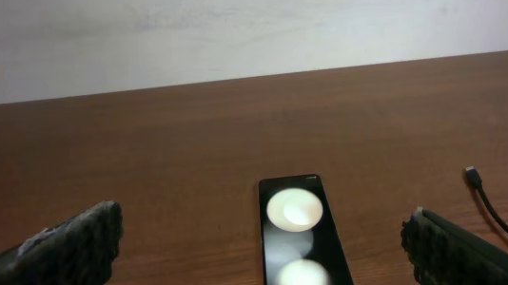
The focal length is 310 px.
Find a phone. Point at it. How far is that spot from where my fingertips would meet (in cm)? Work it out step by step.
Where the fingertips would meet: pixel (266, 223), depth ≈ 9.5 cm
Phone: pixel (303, 256), depth ≈ 27.2 cm
Ahead = object depth - fingertip depth = 27.2 - 9.5 = 17.7 cm
Right of the fingertips ≈ 3.1 cm
Down from the fingertips ≈ 9.2 cm
Straight-line distance = sqrt(ahead^2 + right^2 + down^2) = sqrt(17.7^2 + 3.1^2 + 9.2^2) = 20.2 cm
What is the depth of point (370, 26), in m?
0.605
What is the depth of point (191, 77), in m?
0.626
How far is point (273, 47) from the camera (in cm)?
61.0
